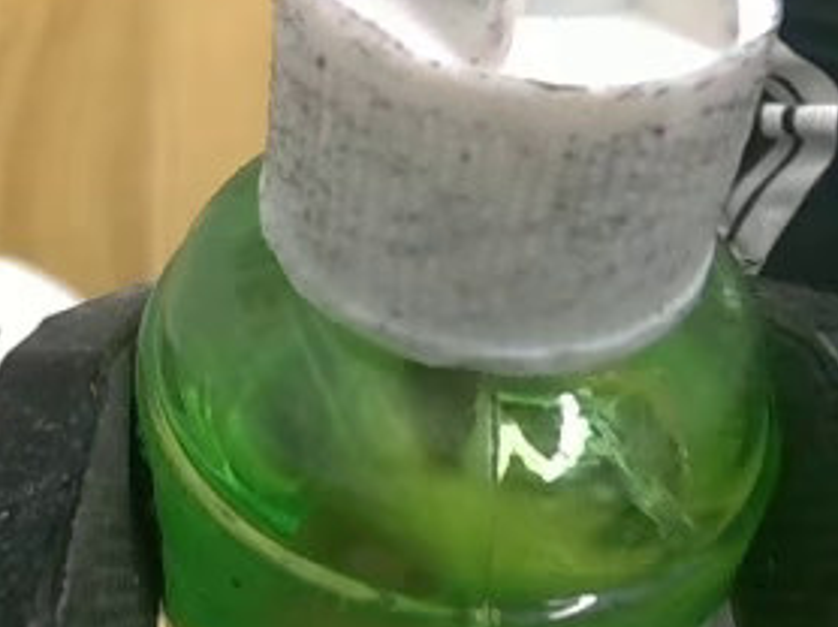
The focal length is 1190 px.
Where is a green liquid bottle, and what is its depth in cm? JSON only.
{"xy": [450, 501], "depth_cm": 6.5}
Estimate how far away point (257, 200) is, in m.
0.072
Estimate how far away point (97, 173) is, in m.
0.464
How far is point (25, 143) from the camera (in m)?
0.473
